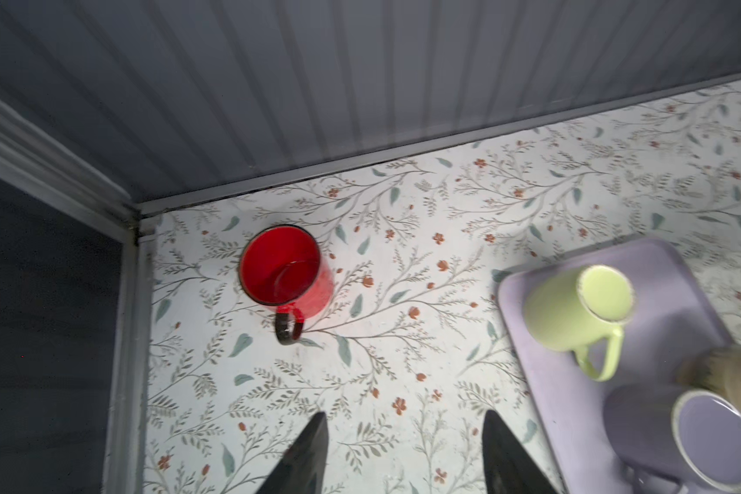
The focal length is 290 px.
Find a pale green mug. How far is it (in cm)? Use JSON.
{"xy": [579, 308], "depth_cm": 28.6}
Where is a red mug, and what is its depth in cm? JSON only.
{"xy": [286, 279], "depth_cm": 39.2}
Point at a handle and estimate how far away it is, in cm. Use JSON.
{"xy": [616, 335], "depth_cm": 28.3}
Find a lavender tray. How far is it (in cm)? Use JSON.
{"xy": [674, 328], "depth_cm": 37.7}
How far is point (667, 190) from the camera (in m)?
0.457
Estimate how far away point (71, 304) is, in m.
0.365
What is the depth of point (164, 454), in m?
0.323
